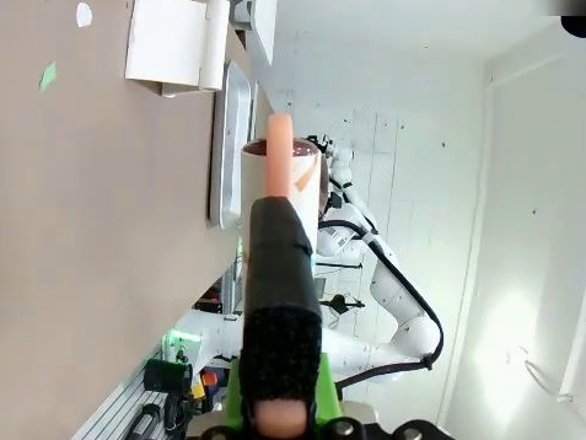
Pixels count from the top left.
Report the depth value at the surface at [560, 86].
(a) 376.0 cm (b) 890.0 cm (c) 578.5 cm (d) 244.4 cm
d
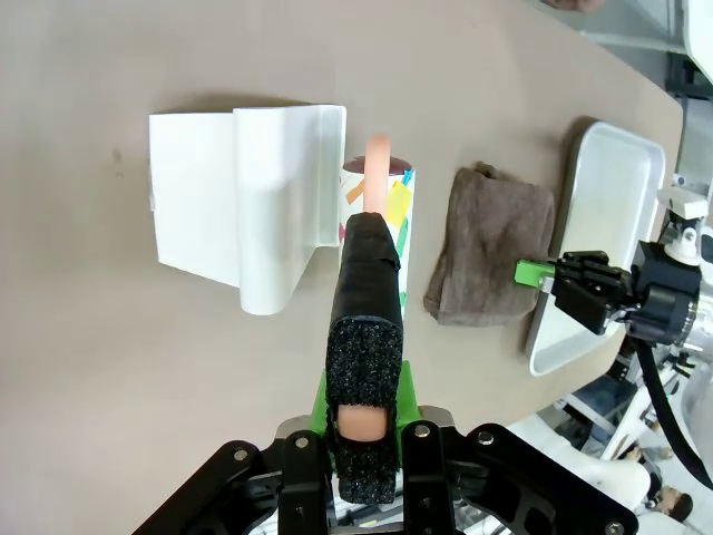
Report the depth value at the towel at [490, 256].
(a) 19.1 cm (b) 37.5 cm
b
